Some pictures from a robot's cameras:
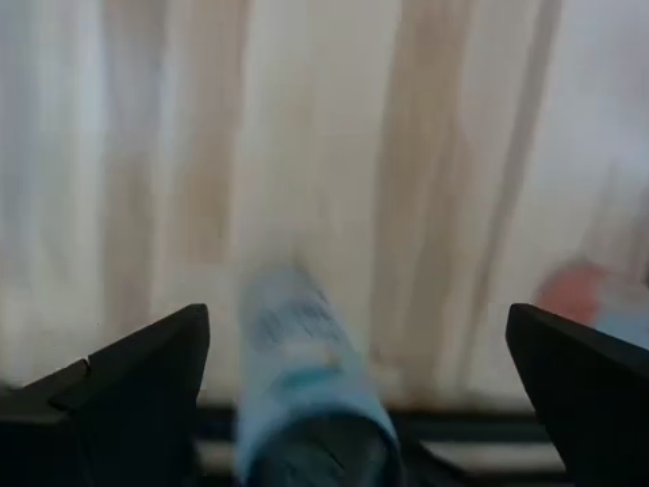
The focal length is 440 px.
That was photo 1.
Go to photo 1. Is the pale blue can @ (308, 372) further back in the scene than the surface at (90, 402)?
yes

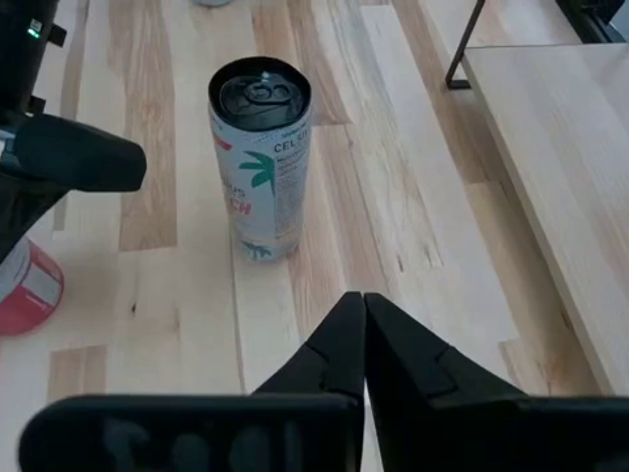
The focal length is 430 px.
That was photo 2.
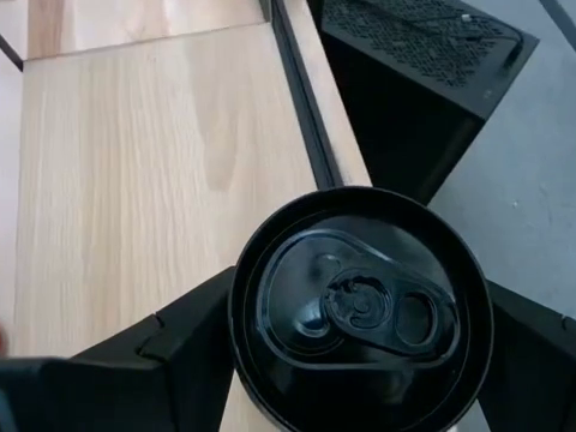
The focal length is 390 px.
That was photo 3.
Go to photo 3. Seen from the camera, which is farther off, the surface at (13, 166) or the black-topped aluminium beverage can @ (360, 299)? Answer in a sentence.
The farther one is the surface at (13, 166).

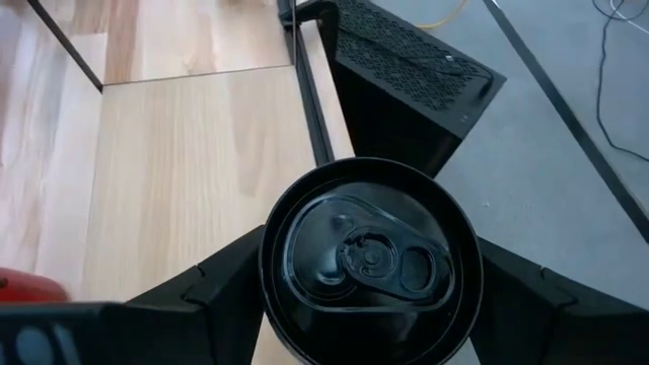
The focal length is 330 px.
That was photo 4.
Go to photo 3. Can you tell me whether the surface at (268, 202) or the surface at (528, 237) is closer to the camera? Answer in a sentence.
The surface at (268, 202) is in front.

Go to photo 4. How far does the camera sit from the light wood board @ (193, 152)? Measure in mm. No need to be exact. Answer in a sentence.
It's about 301 mm away.

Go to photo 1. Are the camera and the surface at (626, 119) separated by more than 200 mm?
yes

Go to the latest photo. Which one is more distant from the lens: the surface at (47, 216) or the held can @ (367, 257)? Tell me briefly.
Probably the surface at (47, 216).

